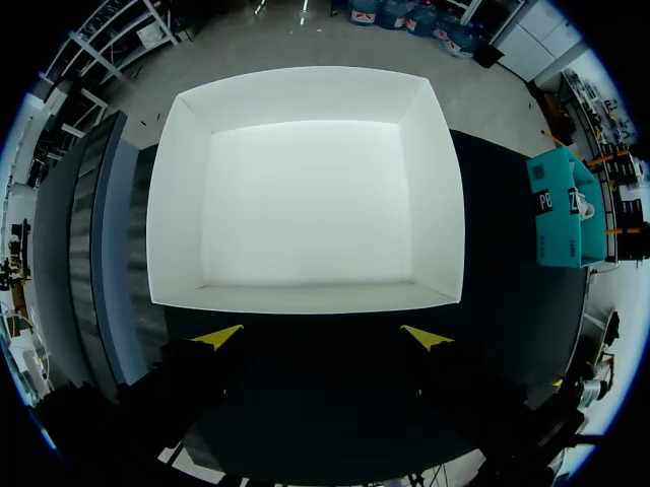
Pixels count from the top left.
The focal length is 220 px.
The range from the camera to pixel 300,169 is 345 millimetres.
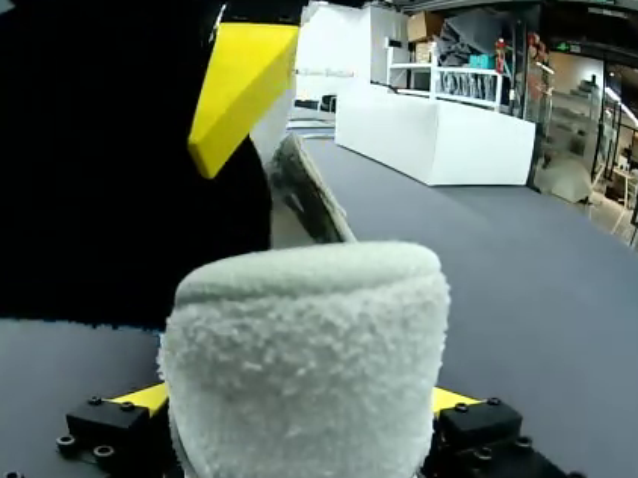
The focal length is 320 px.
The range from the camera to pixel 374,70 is 4495 millimetres.
